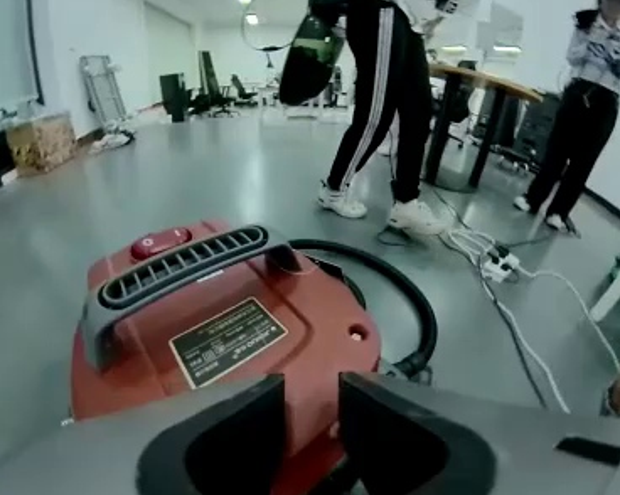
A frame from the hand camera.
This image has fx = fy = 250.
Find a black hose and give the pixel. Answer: (x=423, y=305)
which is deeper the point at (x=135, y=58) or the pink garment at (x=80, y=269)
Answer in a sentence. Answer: I don't see a pink garment.
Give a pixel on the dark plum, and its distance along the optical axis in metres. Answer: There isn't a dark plum in this view.
